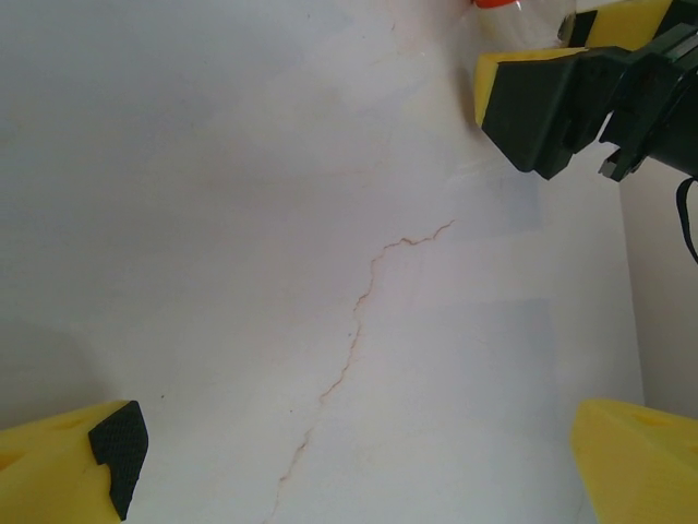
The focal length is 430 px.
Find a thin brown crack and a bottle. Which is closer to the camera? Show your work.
Thin brown crack: at (404, 240), depth ≈ 19.1 cm
Bottle: at (517, 24), depth ≈ 29.0 cm
Depths: 19.1 < 29.0
Closer: thin brown crack
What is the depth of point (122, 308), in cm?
10.4
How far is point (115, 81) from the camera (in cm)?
10.9
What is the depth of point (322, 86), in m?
0.17
